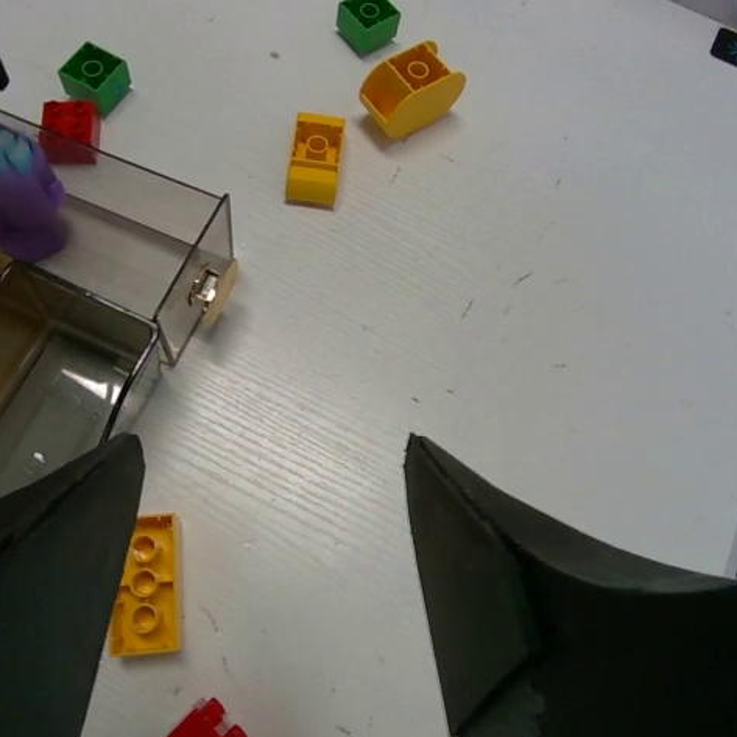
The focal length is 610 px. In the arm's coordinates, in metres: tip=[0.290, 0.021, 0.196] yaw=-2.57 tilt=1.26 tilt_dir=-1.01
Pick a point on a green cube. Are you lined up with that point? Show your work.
Green cube: pixel (95, 77)
Where the gripper would land if lowered vertically: (267, 543)
Gap right in the image ≈ -0.119 m
Gap up in the image ≈ 0.286 m
Image right, in the arm's axes = (cos(yaw), sin(yaw)) = (cos(-2.57), sin(-2.57)) = (-0.841, -0.541)
Image up, in the arm's axes = (-sin(yaw), cos(yaw)) = (0.541, -0.841)
Move = gap right · image right + gap up · image up = -0.119 · (-0.841, -0.541) + 0.286 · (0.541, -0.841) = (0.255, -0.176) m
Goal = tip + move = (0.290, 0.021) + (0.255, -0.176) = (0.545, -0.155) m
Length of the move = √(0.255² + (-0.176)²) = 0.310 m
Lined up (within 0.02 m)? 0.310 ≥ 0.02, so no
